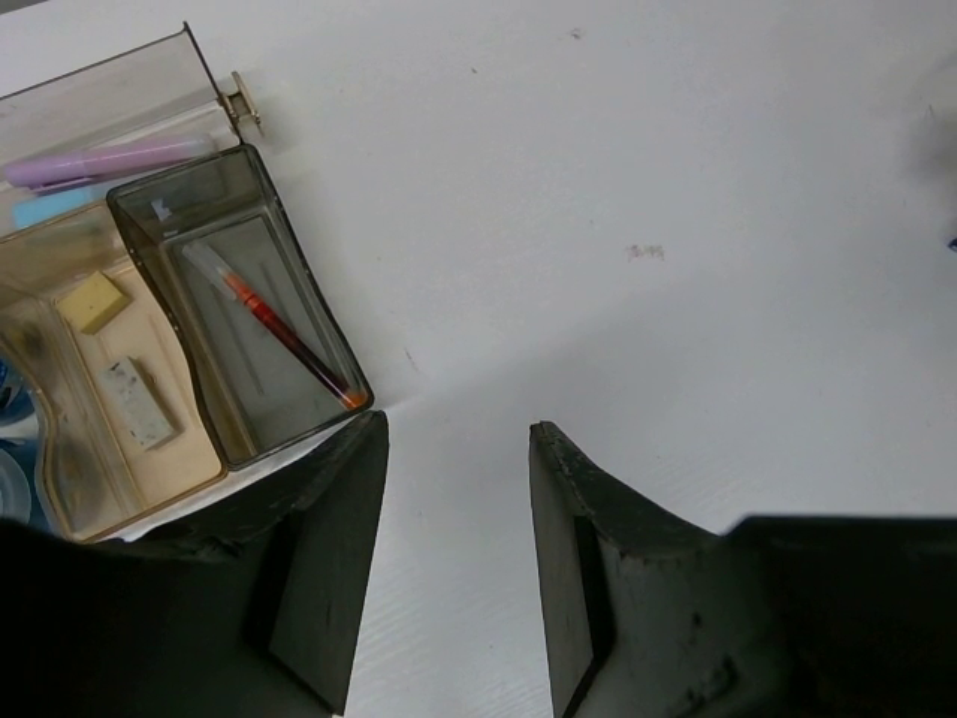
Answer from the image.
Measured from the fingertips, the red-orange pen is 0.281 metres away.
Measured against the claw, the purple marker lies left.
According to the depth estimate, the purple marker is 0.349 metres from the camera.
